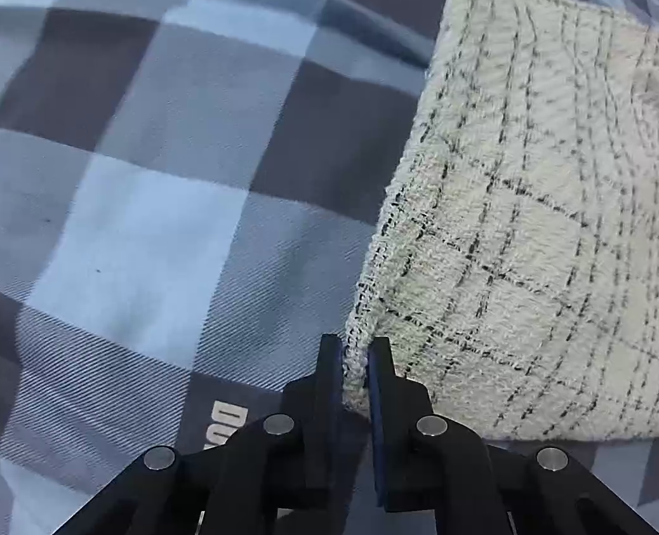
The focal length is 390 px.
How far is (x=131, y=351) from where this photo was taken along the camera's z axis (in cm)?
13.9

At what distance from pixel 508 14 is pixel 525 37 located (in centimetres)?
2.3

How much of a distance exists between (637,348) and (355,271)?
159 millimetres

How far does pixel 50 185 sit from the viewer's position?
0.141m

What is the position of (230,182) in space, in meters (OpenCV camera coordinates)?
(-0.042, -0.036, 0.160)

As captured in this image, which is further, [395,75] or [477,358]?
[395,75]

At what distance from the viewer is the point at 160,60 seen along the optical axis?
161 millimetres

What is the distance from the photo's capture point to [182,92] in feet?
0.528

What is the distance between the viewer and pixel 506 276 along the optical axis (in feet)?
0.463

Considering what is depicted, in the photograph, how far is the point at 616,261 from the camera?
0.530ft

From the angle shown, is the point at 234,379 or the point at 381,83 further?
the point at 381,83

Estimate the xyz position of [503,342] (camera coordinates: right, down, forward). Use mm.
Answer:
(67, 30, 139)

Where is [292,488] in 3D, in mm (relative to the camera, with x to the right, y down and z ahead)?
(-8, 44, 68)

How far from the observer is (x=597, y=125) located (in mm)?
178

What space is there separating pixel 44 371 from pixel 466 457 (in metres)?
0.157

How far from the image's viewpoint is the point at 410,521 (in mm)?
152

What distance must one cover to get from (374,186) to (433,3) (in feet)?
0.488

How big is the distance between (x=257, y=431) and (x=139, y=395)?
85mm

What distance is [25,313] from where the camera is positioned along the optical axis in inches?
5.07

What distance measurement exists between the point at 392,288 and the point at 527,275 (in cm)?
5.8

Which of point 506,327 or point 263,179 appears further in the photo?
point 263,179
